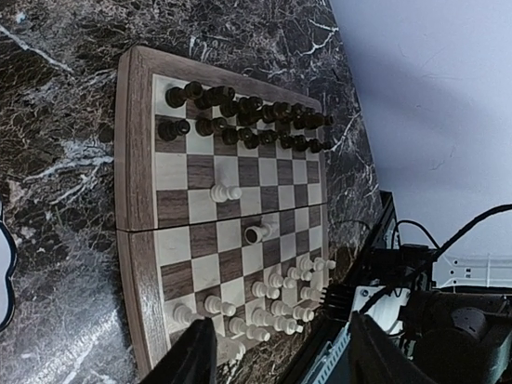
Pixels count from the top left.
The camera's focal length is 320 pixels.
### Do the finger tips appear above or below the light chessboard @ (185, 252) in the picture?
Below.

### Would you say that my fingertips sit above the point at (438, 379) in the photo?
Yes.

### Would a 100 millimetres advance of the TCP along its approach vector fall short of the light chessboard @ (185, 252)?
Yes.

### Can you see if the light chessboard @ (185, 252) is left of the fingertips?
Yes.

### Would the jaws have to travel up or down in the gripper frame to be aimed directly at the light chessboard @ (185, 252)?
Down.

